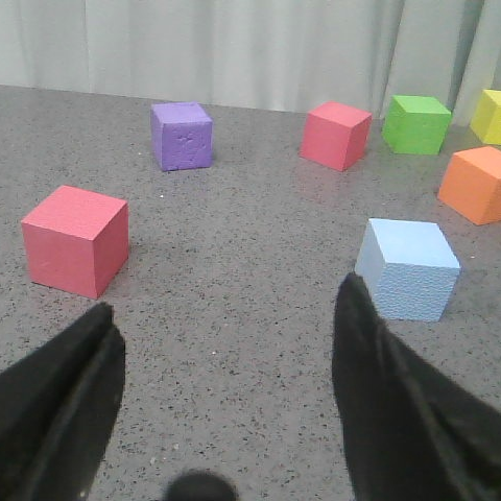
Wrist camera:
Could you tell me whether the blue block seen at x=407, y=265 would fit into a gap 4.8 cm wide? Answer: No
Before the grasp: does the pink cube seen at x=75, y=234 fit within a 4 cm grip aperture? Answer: No
